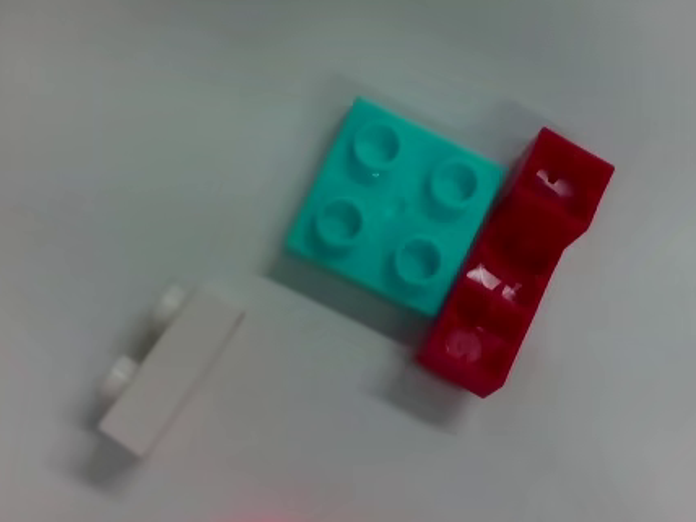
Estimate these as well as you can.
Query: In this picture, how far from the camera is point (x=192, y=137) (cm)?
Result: 19.0
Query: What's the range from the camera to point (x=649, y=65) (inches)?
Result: 7.9
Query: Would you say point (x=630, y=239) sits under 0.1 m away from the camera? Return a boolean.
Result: False
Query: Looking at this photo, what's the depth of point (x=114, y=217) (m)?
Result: 0.187
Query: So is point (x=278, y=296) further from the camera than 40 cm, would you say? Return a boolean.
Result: False
